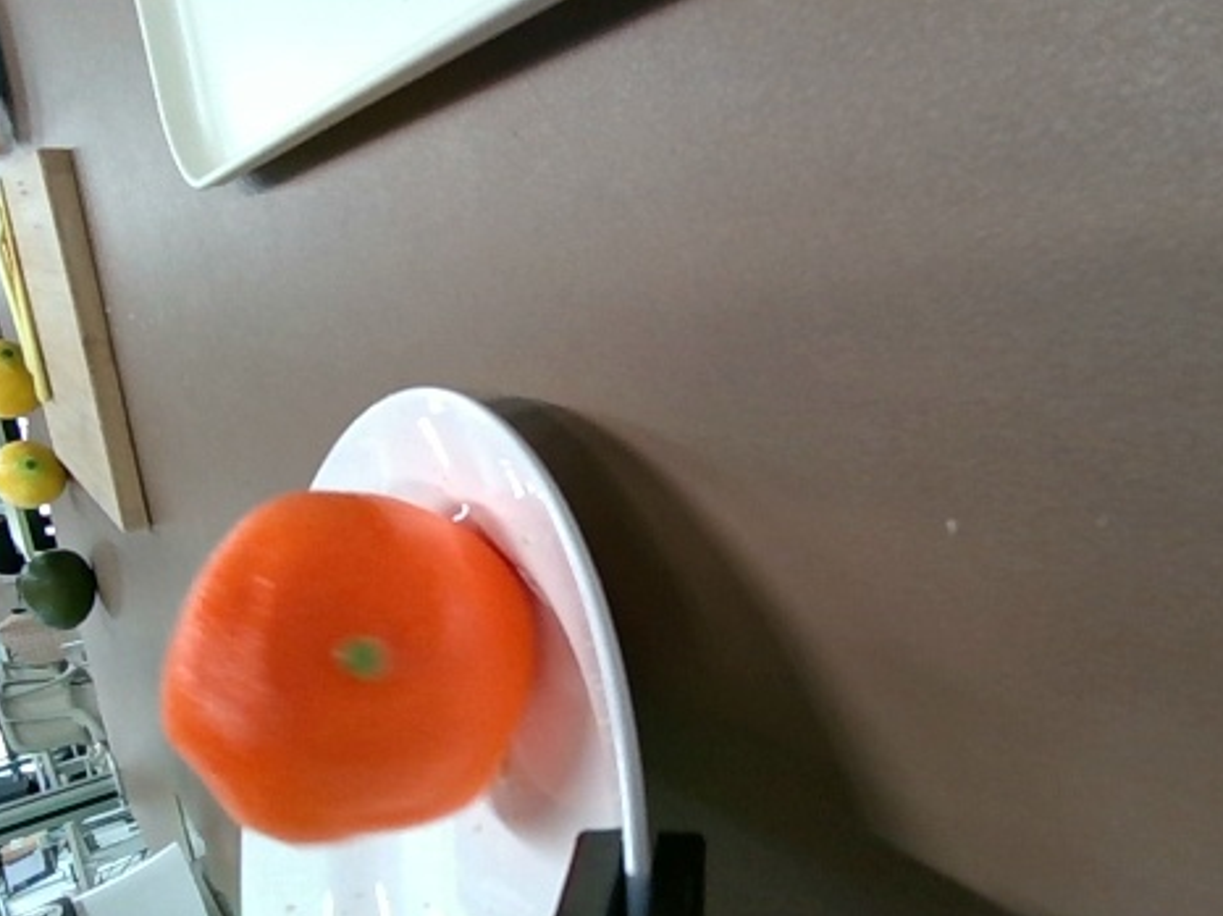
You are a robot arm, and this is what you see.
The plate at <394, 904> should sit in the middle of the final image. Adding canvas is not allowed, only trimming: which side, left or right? Right.
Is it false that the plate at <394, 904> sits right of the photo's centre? Yes.
